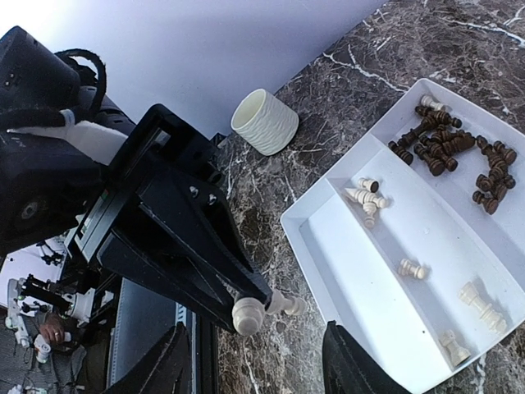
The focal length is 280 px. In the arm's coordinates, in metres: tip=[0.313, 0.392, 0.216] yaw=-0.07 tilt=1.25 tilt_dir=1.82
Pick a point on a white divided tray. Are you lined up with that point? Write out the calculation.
White divided tray: pixel (432, 225)
Going straight down, the gripper lands at: (405, 352)
Offset right in the image: about 0.058 m
Offset up in the image: about 0.112 m
Image right, in the arm's axes = (cos(yaw), sin(yaw)) = (cos(-0.07), sin(-0.07)) = (0.998, -0.070)
Image up, in the arm's axes = (-sin(yaw), cos(yaw)) = (0.070, 0.998)
Move = offset right * image right + offset up * image up = 0.058 * (0.998, -0.070) + 0.112 * (0.070, 0.998) = (0.066, 0.108) m
Goal = tip + move = (0.313, 0.392) + (0.066, 0.108) = (0.379, 0.500) m
Distance to move = sqrt(0.066^2 + 0.108^2) = 0.127 m
Lined up (within 0.02 m)? 0.127 >= 0.02, so no
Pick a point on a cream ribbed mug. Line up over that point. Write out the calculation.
Cream ribbed mug: pixel (263, 119)
Going straight down, the gripper lands at: (405, 352)
Offset right in the image: about -0.106 m
Offset up in the image: about 0.364 m
Image right, in the arm's axes = (cos(yaw), sin(yaw)) = (cos(-0.07), sin(-0.07)) = (0.998, -0.070)
Image up, in the arm's axes = (-sin(yaw), cos(yaw)) = (0.070, 0.998)
Move = offset right * image right + offset up * image up = -0.106 * (0.998, -0.070) + 0.364 * (0.070, 0.998) = (-0.080, 0.371) m
Goal = tip + move = (0.313, 0.392) + (-0.080, 0.371) = (0.233, 0.763) m
Distance to move = sqrt((-0.080)^2 + 0.371^2) = 0.380 m
Already lined up (within 0.02 m)? 0.380 >= 0.02, so no
